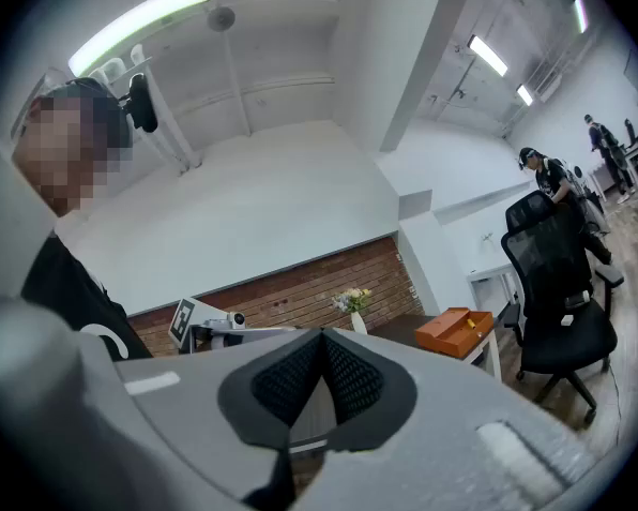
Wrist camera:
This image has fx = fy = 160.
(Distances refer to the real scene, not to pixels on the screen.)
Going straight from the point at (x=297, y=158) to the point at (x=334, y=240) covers 0.94 meters.
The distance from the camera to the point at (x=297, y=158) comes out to 1.44 meters.
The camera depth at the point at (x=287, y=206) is 1.27 meters.
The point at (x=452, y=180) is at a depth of 1.49 meters.
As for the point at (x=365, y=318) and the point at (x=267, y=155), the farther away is the point at (x=267, y=155).
